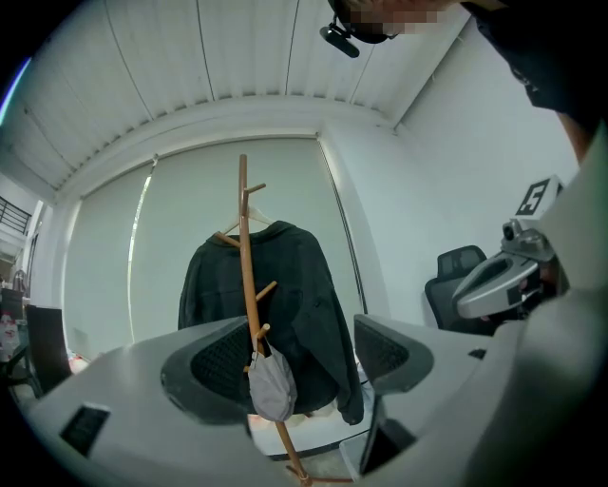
If I'm looking through this camera, how far away is the coat stand at pixel (x=244, y=218)? Use a full sentence.
=> In this image, the depth of the coat stand at pixel (x=244, y=218) is roughly 48.2 cm.
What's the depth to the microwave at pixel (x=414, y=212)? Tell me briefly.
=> This photo doesn't show any microwave.
When you look at this picture and think about how far things are from the camera, which would you say is nearer, the black jacket at pixel (x=308, y=304) or the spot at pixel (x=187, y=234)? Use a full sentence.
=> The nearer to the camera, of the black jacket at pixel (x=308, y=304) and the spot at pixel (x=187, y=234), is the black jacket at pixel (x=308, y=304).
Can you estimate how far the spot at pixel (x=296, y=295) is from the spot at pixel (x=200, y=285)? Use a full sentence.
=> The spot at pixel (x=200, y=285) and the spot at pixel (x=296, y=295) sit about 34.3 cm from each other.
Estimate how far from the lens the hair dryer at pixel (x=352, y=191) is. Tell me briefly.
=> No hair dryer in view, so I can't say.
